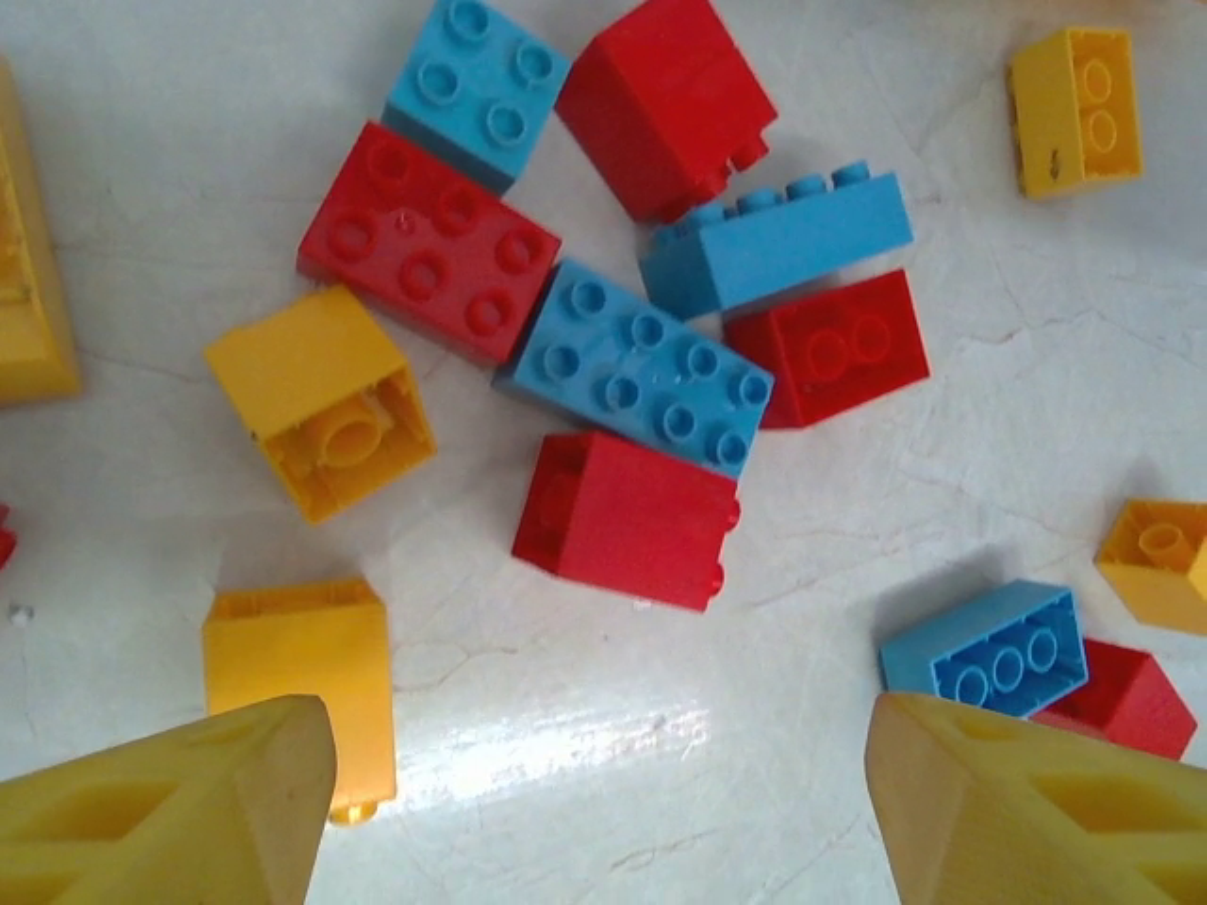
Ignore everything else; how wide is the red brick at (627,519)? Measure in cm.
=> 3.1
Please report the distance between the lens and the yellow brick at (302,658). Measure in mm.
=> 134
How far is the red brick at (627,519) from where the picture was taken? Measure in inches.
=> 6.3
